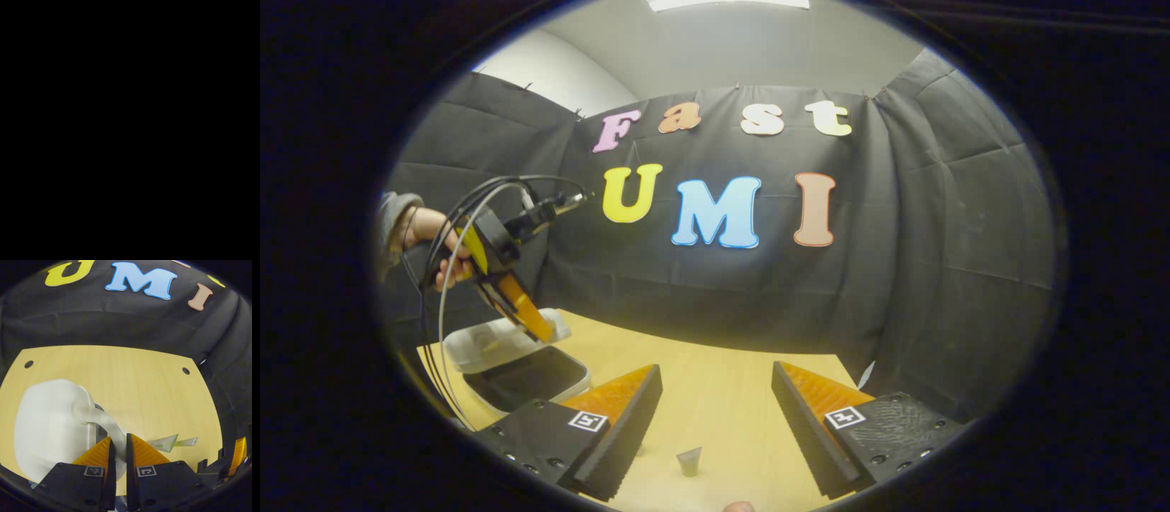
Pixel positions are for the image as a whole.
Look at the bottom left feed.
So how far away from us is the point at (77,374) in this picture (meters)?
0.479 meters.
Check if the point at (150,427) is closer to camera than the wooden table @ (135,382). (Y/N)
Y.
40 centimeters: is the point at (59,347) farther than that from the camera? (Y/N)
Y.
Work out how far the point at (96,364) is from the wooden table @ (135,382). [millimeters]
217 millimeters.
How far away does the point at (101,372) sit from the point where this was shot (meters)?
0.514 meters.
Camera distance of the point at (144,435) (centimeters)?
38.8 centimeters.
